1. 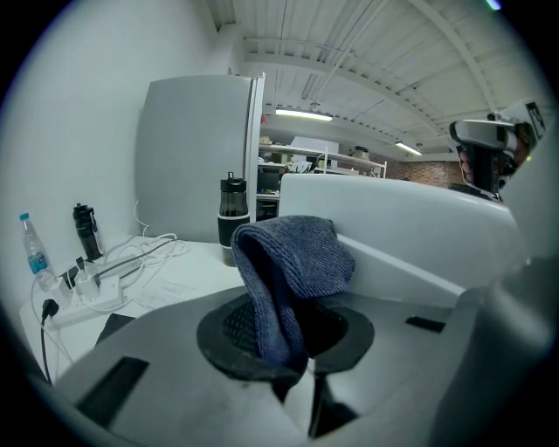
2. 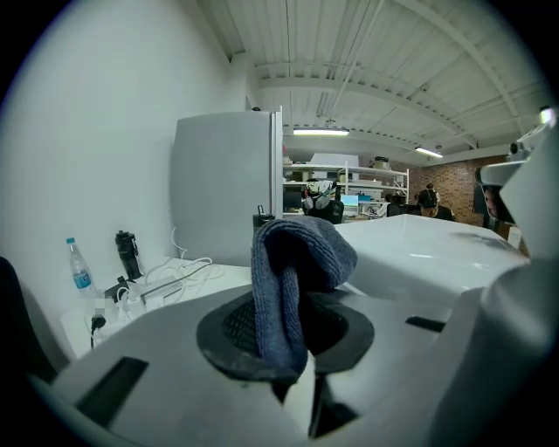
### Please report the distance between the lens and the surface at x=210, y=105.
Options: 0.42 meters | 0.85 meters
0.85 meters

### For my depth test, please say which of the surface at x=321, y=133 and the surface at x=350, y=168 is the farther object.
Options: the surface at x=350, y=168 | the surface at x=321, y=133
the surface at x=350, y=168

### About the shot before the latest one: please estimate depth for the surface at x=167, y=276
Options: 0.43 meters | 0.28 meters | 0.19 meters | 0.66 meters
0.28 meters

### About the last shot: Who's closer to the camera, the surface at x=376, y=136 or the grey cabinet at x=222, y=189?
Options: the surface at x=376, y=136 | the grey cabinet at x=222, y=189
the grey cabinet at x=222, y=189

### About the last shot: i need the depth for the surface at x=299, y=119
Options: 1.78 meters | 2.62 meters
2.62 meters

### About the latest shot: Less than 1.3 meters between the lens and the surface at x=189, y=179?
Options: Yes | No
Yes

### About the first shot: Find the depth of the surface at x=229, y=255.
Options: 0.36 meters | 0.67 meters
0.36 meters

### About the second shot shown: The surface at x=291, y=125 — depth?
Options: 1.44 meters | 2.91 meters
2.91 meters

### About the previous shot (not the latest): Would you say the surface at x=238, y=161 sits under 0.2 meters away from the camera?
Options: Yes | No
No

